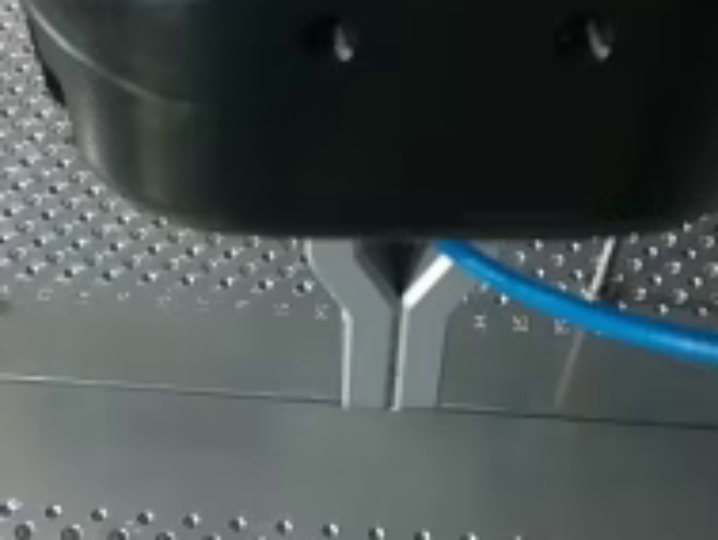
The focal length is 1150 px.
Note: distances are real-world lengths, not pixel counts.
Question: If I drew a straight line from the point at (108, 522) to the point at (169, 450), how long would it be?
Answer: Roughly 0.04 m

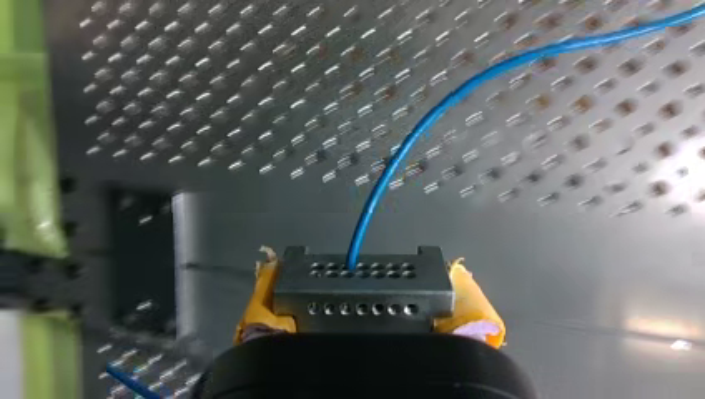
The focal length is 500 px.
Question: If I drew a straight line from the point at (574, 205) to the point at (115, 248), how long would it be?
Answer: Roughly 0.28 m

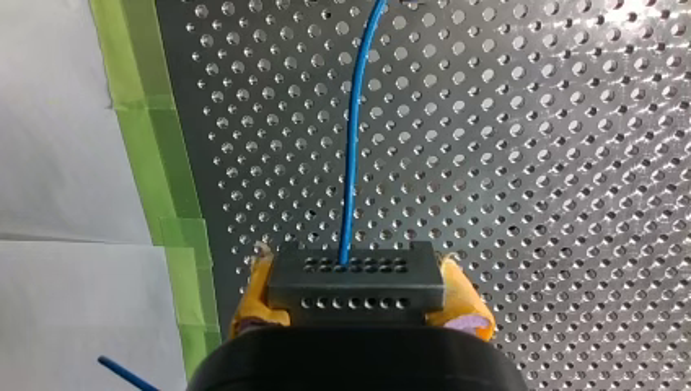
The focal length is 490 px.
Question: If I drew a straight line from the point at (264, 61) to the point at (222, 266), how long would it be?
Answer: Roughly 0.18 m

